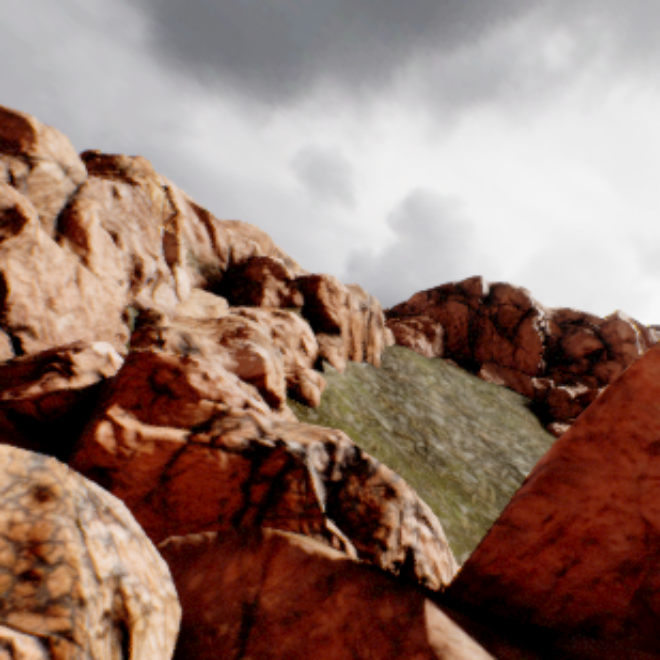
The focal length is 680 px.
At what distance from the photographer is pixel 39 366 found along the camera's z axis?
22.3 metres

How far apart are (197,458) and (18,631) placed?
9.07 m

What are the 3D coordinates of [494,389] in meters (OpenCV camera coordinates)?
(16.10, 5.93, 63.81)

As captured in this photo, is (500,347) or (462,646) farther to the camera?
(500,347)

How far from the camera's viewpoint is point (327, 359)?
48.5 m

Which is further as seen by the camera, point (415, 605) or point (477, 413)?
point (477, 413)

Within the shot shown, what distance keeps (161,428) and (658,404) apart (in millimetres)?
14068

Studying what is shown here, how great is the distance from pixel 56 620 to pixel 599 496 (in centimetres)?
1337

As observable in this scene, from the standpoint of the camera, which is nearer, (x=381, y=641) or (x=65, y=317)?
(x=381, y=641)

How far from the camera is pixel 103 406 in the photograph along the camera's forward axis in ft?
66.9

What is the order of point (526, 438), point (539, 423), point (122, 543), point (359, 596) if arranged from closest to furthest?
point (122, 543) → point (359, 596) → point (526, 438) → point (539, 423)

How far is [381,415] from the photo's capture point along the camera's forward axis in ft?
148

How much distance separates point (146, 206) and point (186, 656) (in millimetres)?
26777

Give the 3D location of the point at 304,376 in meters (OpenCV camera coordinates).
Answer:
(-1.12, 2.90, 41.38)

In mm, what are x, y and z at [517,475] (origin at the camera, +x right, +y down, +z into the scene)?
(13356, 10336, 46105)

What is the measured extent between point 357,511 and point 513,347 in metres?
53.3

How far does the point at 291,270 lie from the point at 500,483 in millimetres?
23424

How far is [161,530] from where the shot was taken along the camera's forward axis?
17.7 metres

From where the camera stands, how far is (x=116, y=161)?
4283 centimetres

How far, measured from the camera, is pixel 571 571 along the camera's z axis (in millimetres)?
16922

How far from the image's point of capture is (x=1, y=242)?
25.0m

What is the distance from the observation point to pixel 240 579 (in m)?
14.9

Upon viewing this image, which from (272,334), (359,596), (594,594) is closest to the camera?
(359,596)
